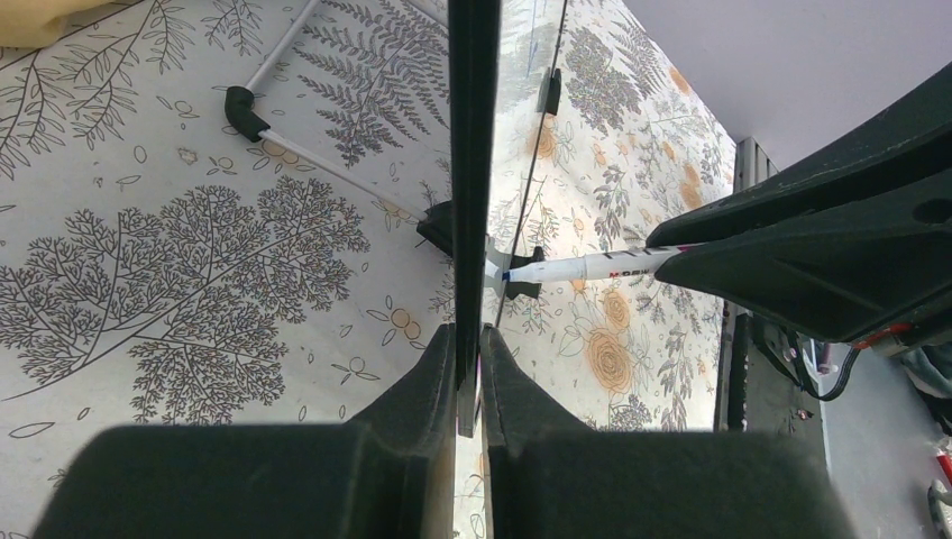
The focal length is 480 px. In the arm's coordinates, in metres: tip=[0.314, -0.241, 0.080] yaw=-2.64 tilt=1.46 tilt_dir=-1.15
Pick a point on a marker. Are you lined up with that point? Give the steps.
Marker: at (632, 263)
Going straight down, the gripper lands at: (373, 395)
Gap right in the image ≈ 0.058 m
Gap up in the image ≈ 0.037 m
Image right, in the arm's axes = (cos(yaw), sin(yaw)) = (cos(-2.64), sin(-2.64)) = (-0.877, -0.481)
Image up, in the arm's axes = (-sin(yaw), cos(yaw)) = (0.481, -0.877)
Move = gap right · image right + gap up · image up = 0.058 · (-0.877, -0.481) + 0.037 · (0.481, -0.877) = (-0.033, -0.060) m
Goal = tip + move = (0.314, -0.241) + (-0.033, -0.060) = (0.281, -0.301) m
Distance to move = √((-0.033)² + (-0.060)²) = 0.068 m
Lined up (within 0.02 m)? 0.068 ≥ 0.02, so no
